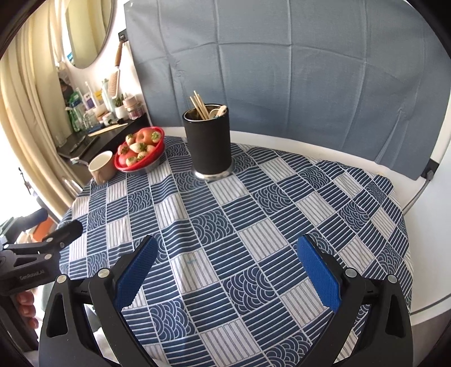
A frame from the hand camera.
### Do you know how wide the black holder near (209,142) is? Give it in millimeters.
That'd be about 100 millimeters.

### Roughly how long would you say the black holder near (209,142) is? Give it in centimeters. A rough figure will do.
20 centimeters, roughly.

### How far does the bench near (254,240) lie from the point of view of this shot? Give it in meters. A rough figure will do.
Looks like 0.32 meters.

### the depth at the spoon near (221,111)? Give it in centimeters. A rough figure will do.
About 37 centimeters from the camera.

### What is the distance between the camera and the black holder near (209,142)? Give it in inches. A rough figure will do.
The camera is 15 inches from the black holder near (209,142).

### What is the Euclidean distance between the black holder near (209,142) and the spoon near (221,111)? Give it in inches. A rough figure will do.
Close to 3 inches.

